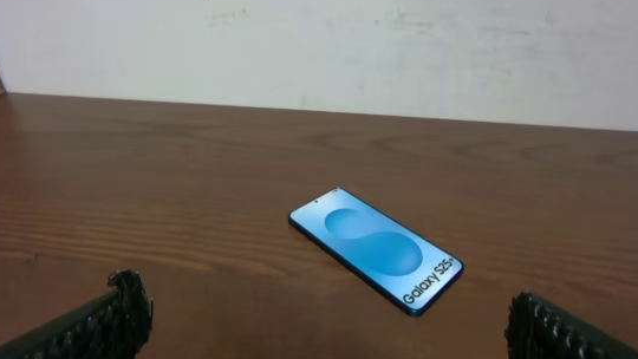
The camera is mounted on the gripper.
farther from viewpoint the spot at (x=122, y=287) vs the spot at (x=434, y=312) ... The spot at (x=434, y=312).
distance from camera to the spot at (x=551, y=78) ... 56 cm.
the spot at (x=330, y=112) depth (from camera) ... 61 cm.
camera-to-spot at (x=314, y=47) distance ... 56 cm.
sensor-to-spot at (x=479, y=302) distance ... 30 cm.
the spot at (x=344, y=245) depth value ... 35 cm.
